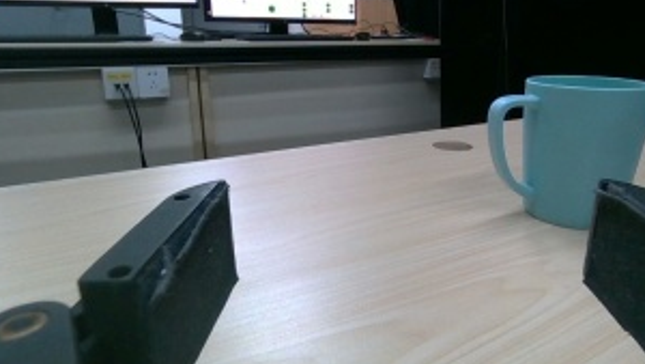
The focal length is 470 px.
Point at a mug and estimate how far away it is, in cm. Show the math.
Pixel: (585, 110)
Edge pixels: (489, 131), (637, 160)
Apparent size = sqrt((637 - 489)^2 + (160 - 131)^2) = 151 px
Actual size: about 10.1 cm
Depth = focal length * actual size / apparent size = 470 * 10.1 / 151 = 31.4 cm
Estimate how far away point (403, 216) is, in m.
0.357
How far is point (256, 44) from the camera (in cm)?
117.0
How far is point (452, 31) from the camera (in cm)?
139.5
